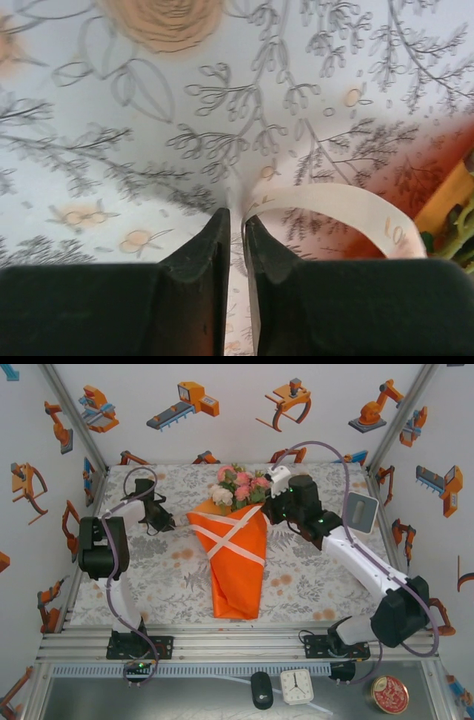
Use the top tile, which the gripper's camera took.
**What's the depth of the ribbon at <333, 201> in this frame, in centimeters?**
around 17.2 cm

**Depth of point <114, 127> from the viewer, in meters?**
around 0.105 m

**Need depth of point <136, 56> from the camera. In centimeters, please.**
around 9.4 cm

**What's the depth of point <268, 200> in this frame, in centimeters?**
around 15.8 cm

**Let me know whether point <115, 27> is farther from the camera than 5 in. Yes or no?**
no

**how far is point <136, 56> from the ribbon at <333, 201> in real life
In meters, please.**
around 0.131 m

